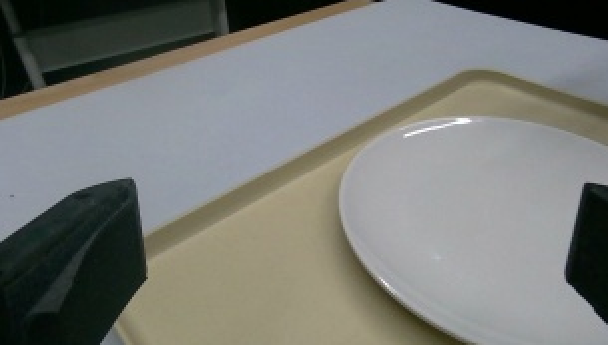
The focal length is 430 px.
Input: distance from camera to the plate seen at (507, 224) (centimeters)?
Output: 25.5 cm
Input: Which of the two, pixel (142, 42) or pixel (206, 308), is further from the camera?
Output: Pixel (142, 42)
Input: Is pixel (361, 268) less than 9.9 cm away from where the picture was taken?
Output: No
